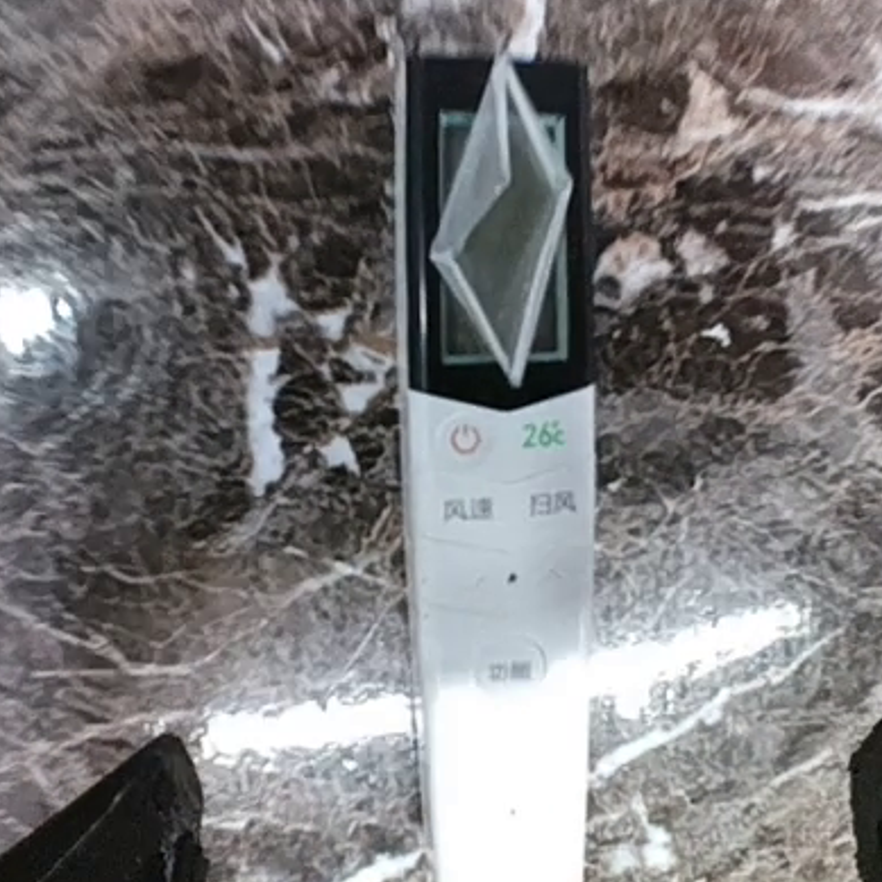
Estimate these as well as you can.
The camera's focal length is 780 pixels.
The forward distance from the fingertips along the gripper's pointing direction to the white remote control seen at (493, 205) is 5.0 cm.
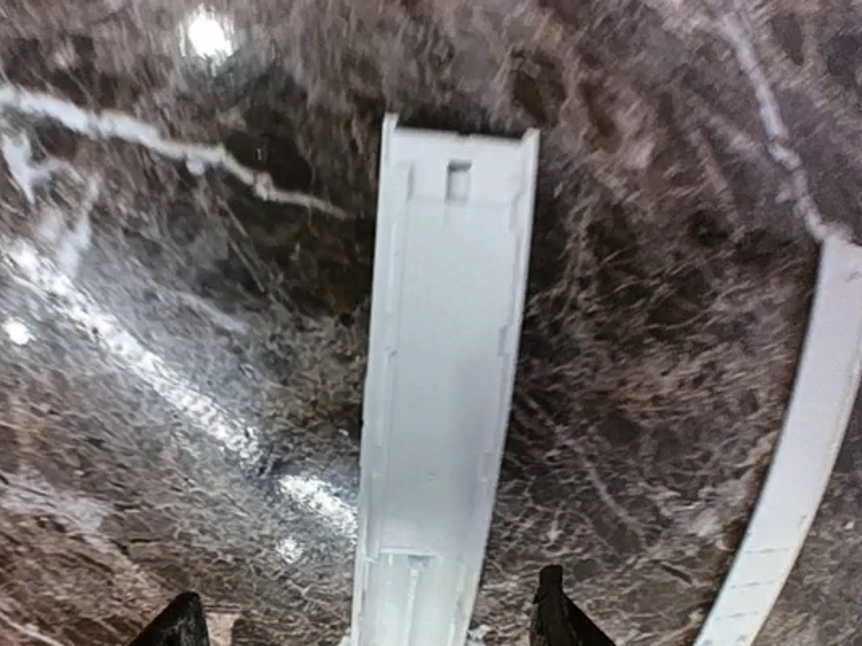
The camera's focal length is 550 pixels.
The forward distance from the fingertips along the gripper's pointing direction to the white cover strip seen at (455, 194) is 3.8 cm.
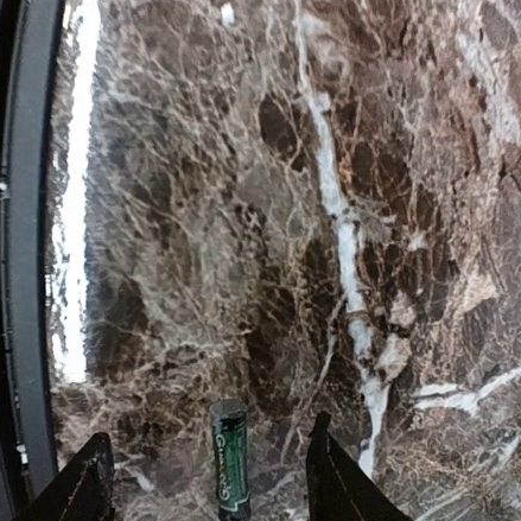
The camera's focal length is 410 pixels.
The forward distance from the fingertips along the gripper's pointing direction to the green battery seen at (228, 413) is 1.3 cm.
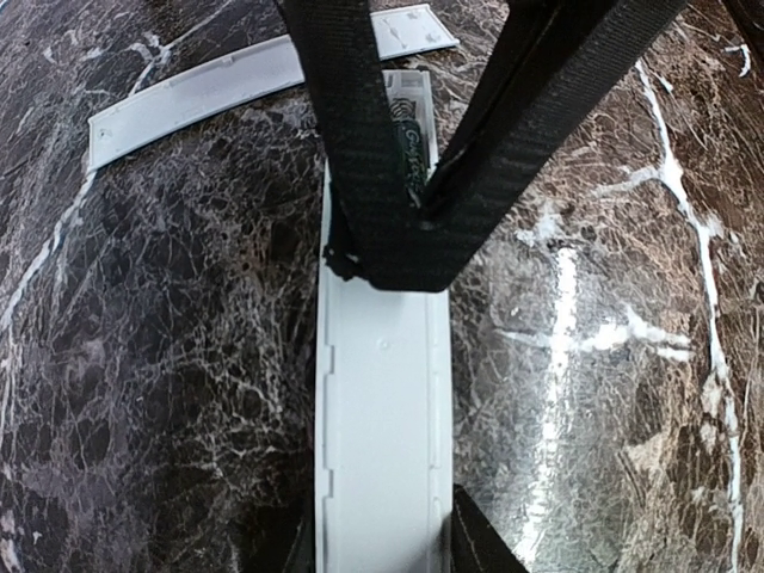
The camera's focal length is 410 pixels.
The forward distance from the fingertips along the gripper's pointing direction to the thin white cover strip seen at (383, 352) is 0.9 cm.
